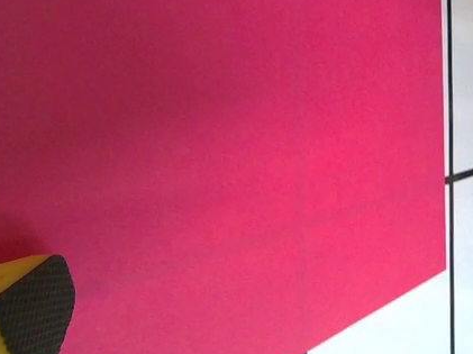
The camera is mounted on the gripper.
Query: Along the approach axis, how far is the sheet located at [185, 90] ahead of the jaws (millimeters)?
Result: 42 millimeters
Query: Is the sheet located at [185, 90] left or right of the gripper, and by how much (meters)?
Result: left 0.025 meters
